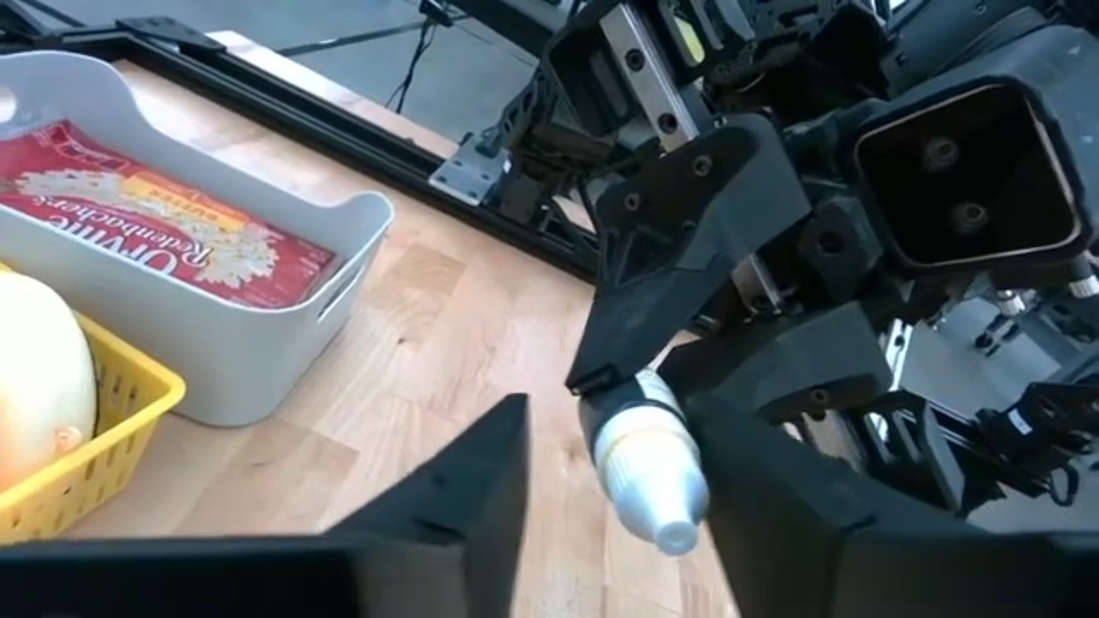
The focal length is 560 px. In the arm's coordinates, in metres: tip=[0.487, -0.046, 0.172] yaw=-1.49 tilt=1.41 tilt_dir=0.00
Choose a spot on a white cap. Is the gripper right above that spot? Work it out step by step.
White cap: at (649, 464)
Where the gripper would land: (605, 412)
Gap right in the picture ≈ 0.000 m
Gap up in the picture ≈ -0.023 m
Picture right, in the arm's axes = (cos(yaw), sin(yaw)) = (cos(-1.49), sin(-1.49)) = (0.081, -0.997)
Picture up, in the arm's axes = (-sin(yaw), cos(yaw)) = (0.997, 0.081)
Move = gap right × picture right + gap up × picture up = 0.000 × (0.081, -0.997) + (-0.023) × (0.997, 0.081) = (-0.023, -0.002) m
Target = tip + move = (0.487, -0.046) + (-0.023, -0.002) = (0.464, -0.048) m
Length of the move = √((-0.023)² + (-0.002)²) = 0.023 m
Lined up (within 0.02 m)? 0.023 ≥ 0.02, so no
